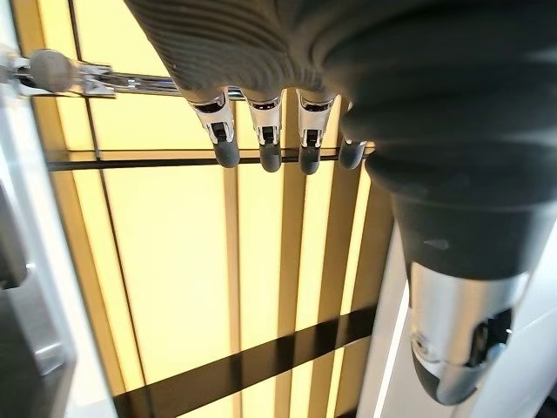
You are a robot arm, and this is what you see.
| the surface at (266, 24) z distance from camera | 63mm |
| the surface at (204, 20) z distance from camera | 66mm |
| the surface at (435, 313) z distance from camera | 72mm |
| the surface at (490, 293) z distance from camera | 62mm |
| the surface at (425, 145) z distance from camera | 54mm |
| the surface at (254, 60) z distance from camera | 76mm |
